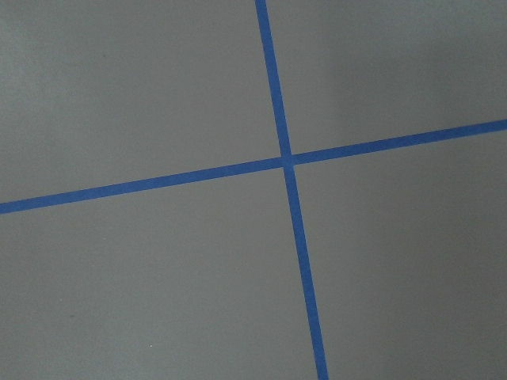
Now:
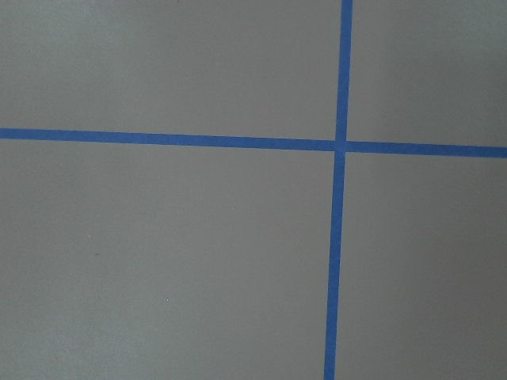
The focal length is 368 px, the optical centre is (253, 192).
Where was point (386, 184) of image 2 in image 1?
[338, 188]
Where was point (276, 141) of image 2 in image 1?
[226, 168]
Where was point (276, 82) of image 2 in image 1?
[214, 113]
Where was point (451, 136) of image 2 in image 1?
[389, 130]
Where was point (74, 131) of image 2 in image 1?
[26, 199]
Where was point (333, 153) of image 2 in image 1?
[282, 169]
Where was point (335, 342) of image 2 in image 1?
[323, 351]
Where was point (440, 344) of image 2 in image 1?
[423, 330]
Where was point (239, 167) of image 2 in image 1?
[195, 201]
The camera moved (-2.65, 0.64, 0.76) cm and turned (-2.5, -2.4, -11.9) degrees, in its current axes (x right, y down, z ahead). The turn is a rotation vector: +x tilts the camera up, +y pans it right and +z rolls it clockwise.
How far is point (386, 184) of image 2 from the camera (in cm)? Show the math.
Same point in image 1: (338, 188)
Lens distortion: small
With the camera's turn undone = (338, 188) rotated by (2.5, 2.4, 11.9) degrees = (355, 191)
Disparity in x = 355 - 386 = -31 px
Pixels from centre = 355 - 253 = 102 px
Depth = (focal length · move right - pixels from centre · move ahead) / disparity = (368 · (-2.65) - 102 · 0.76) / (-31) = (-975.2 - 77.52) / (-31) = -1052.72 / (-31) = 34.0 cm
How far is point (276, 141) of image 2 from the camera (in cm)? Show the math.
Same point in image 1: (226, 168)
Lens distortion: small
With the camera's turn undone = (226, 168) rotated by (2.5, 2.4, 11.9) degrees = (248, 149)
Disparity in x = 248 - 276 = -28 px
Pixels from centre = 248 - 253 = -5 px
Depth = (focal length · move right - pixels from centre · move ahead) / disparity = (368 · (-2.65) - (-5) · 0.76) / (-28) = (-975.2 - (-3.8)) / (-28) = -971.4 / (-28) = 34.7 cm
